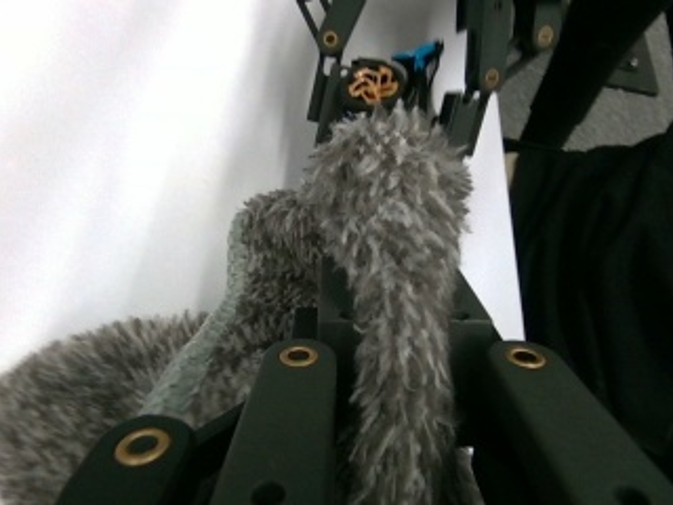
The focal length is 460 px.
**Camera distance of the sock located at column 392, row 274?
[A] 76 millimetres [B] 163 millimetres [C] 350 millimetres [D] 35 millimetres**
[A] 76 millimetres

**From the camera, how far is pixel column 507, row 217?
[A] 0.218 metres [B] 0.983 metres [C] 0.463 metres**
[A] 0.218 metres

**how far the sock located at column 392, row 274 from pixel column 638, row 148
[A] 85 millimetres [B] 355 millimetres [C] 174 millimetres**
[B] 355 millimetres

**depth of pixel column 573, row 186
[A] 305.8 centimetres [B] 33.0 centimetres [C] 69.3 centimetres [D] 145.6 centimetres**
[B] 33.0 centimetres

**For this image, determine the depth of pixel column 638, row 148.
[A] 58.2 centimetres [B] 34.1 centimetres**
[B] 34.1 centimetres

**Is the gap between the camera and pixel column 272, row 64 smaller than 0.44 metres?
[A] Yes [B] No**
[A] Yes

